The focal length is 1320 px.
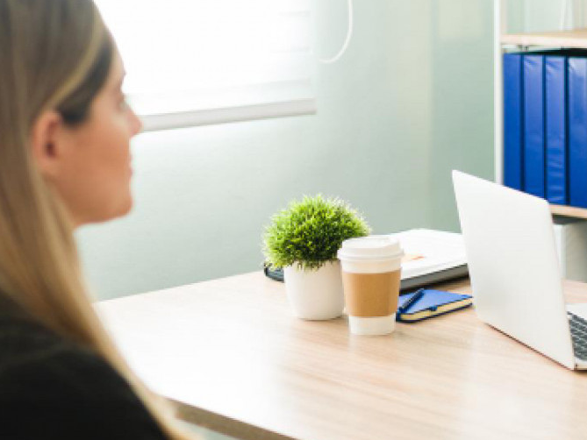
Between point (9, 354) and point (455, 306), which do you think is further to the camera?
point (455, 306)

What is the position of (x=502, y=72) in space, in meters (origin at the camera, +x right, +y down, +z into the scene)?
(0.48, -0.34, 3.02)

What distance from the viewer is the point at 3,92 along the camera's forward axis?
111 cm

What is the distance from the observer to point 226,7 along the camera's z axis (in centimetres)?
281

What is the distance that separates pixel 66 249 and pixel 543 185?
2006 millimetres

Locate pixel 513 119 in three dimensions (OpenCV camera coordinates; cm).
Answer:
(51, -23, 304)

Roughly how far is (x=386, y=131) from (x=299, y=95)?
33cm

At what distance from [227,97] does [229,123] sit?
2.4 inches

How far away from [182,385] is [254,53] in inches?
50.7

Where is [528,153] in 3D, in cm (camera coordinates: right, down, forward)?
(54, -15, 302)

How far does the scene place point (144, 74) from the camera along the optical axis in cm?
270

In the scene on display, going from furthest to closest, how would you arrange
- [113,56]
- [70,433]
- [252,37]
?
1. [252,37]
2. [113,56]
3. [70,433]

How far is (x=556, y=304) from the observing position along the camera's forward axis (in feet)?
5.43

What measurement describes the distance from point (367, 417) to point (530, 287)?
312mm

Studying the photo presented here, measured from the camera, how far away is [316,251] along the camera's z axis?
1961 millimetres

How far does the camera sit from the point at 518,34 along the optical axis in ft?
9.91

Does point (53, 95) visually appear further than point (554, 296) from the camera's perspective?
No

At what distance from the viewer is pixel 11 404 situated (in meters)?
1.02

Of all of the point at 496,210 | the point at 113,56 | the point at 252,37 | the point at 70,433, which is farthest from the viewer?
the point at 252,37

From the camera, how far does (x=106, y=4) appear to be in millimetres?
2643

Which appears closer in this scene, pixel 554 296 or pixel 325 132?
pixel 554 296

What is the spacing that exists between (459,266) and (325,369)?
0.51 m

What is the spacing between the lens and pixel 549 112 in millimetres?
2942
